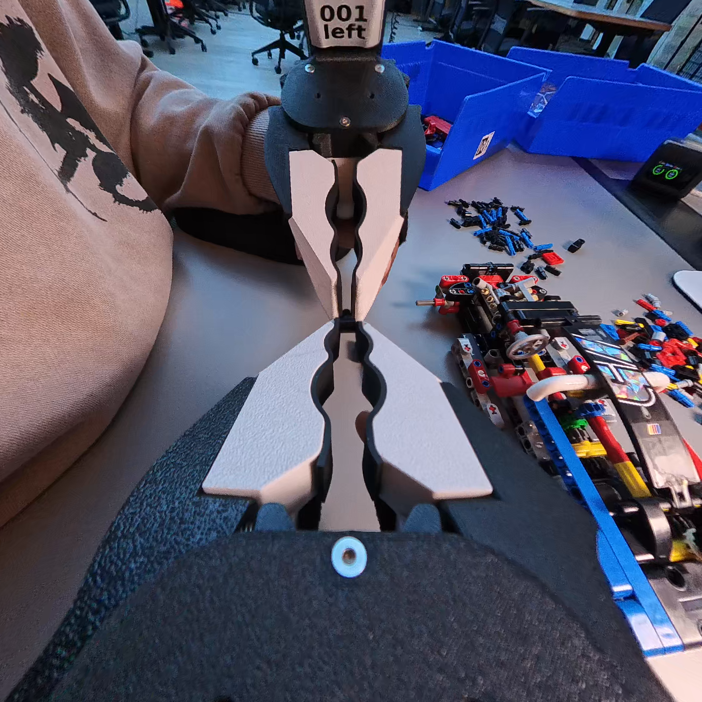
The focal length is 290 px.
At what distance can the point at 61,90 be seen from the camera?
189 millimetres

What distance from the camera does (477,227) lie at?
0.35m

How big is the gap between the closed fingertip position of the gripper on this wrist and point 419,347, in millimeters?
99

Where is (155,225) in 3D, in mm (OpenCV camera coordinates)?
(-155, -100, 234)

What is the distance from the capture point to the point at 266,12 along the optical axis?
2759mm

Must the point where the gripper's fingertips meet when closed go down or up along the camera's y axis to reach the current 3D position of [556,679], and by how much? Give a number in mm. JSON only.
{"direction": "down", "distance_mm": 57}

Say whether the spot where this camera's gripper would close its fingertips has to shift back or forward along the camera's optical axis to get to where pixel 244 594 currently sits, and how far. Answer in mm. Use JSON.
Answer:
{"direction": "back", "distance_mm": 107}

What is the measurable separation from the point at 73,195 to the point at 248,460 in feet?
0.69

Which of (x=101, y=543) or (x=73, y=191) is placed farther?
(x=73, y=191)

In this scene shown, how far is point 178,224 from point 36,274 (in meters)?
0.18

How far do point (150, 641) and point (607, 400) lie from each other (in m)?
0.29

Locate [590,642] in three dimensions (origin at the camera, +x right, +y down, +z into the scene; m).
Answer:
(0.033, 0.041, 0.041)

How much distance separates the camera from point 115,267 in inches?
7.39

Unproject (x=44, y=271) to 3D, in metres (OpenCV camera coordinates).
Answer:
(-0.149, -0.039, 0.144)

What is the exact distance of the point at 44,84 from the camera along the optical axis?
0.18 m

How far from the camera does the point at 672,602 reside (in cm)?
11.1

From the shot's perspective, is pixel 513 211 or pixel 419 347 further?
pixel 513 211

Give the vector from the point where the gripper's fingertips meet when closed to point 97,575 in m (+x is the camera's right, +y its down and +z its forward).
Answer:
(-0.043, 0.053, -0.102)

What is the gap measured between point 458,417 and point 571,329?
5.09 inches

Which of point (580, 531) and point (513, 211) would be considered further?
point (513, 211)

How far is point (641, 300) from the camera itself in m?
0.29

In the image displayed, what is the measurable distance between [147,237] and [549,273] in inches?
14.70

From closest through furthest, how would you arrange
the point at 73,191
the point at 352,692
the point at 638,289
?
the point at 352,692
the point at 73,191
the point at 638,289

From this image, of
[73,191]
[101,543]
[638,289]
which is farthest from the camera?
[638,289]

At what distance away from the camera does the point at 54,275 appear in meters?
0.15

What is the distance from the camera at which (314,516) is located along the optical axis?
157 mm

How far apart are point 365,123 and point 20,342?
0.20m
